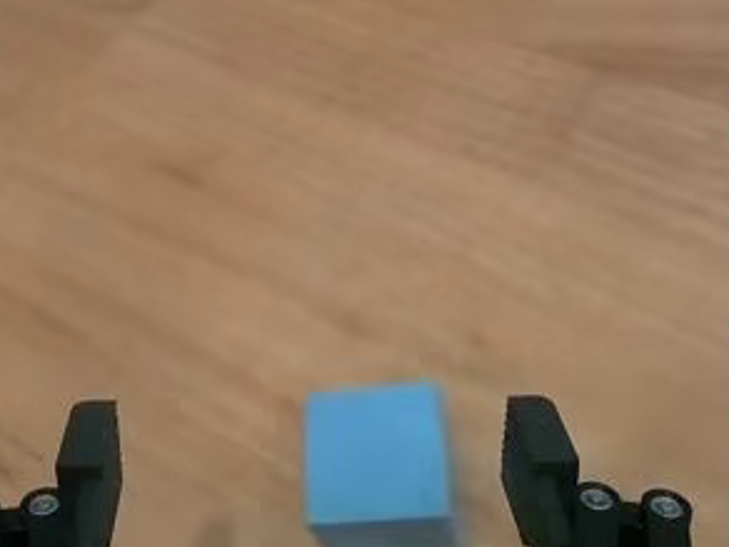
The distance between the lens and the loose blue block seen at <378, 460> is 21.5cm.
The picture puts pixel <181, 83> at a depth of 33.2cm.
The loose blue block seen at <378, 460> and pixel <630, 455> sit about 6.3cm from each other.
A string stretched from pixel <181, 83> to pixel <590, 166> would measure 14.0cm.
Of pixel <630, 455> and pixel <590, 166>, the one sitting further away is pixel <590, 166>.
